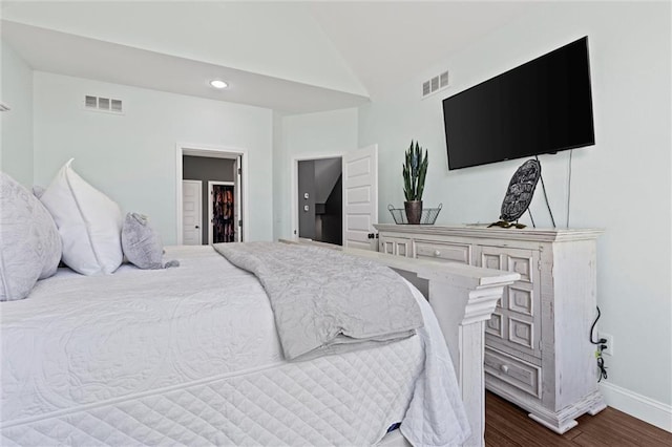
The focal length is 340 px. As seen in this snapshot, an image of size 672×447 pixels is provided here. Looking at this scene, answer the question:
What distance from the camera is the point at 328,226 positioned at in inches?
320

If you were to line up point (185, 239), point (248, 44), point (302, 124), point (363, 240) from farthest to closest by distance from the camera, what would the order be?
point (185, 239), point (302, 124), point (363, 240), point (248, 44)

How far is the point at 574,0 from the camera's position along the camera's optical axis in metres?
2.15

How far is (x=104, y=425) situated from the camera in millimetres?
756

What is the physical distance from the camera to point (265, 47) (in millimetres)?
3447

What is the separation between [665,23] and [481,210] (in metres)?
1.48

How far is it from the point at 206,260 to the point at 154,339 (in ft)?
3.09

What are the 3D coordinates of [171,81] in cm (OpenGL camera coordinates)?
(-174, 150, -359)

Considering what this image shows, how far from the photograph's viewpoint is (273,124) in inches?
182

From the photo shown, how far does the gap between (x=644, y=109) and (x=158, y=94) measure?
14.1 feet

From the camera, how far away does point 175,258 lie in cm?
184

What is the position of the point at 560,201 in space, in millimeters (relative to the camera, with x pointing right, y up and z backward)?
(1458, 140, -2209)

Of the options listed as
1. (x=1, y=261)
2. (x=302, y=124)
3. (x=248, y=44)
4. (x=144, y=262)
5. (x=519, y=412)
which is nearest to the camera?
(x=1, y=261)

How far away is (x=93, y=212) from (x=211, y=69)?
247 cm

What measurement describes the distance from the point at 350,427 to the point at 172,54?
10.8ft

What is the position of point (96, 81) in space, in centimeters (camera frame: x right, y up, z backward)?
(-252, 149, -357)

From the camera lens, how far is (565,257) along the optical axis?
5.80 feet

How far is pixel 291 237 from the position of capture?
4.71 m

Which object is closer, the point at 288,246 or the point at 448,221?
the point at 288,246

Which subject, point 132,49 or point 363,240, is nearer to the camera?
point 132,49

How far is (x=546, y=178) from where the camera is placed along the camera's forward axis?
2.29 m

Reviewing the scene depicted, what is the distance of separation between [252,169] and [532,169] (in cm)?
330

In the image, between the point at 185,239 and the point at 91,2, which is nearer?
the point at 91,2
